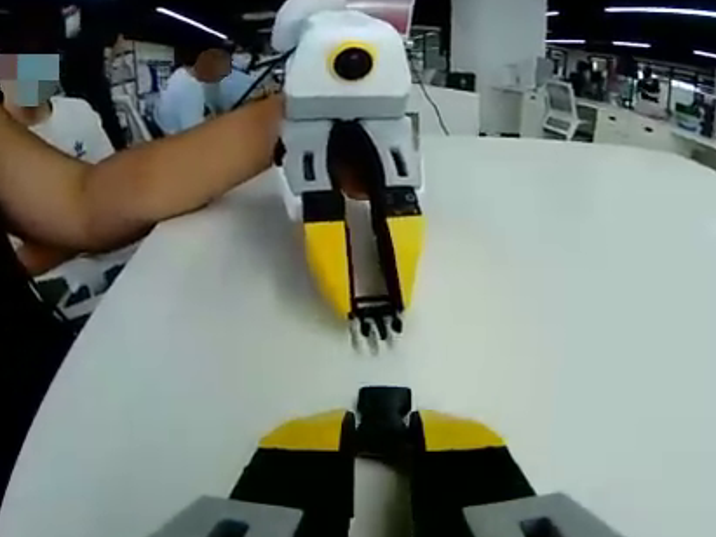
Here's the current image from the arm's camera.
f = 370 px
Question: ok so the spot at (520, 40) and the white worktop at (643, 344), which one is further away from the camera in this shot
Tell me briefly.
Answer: Looks like the spot at (520, 40).

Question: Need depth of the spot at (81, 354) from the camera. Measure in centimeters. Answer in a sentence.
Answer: It's 16 centimetres away.

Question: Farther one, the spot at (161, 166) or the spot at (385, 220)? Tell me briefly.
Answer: the spot at (161, 166)

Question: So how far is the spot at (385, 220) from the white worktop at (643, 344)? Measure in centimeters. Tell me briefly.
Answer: About 17 centimetres, straight-line.

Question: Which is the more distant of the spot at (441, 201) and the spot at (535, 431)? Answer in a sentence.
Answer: My answer is the spot at (441, 201).

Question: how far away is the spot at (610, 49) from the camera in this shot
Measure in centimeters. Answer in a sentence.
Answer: I'd say 377 centimetres.

